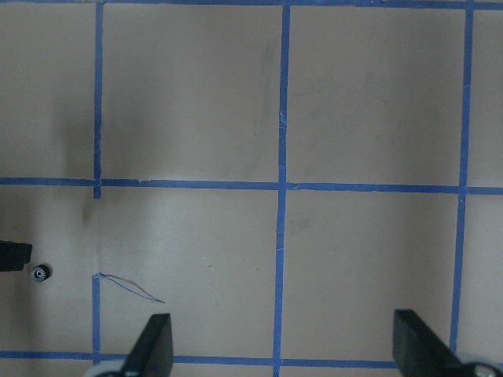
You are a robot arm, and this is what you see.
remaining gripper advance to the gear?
Still 31.6cm.
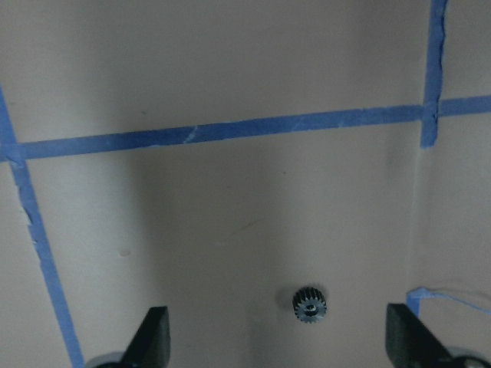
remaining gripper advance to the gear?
Still 7.0cm.
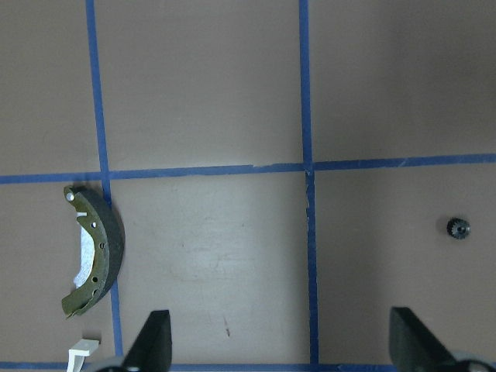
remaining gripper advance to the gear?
Still 23.9cm.
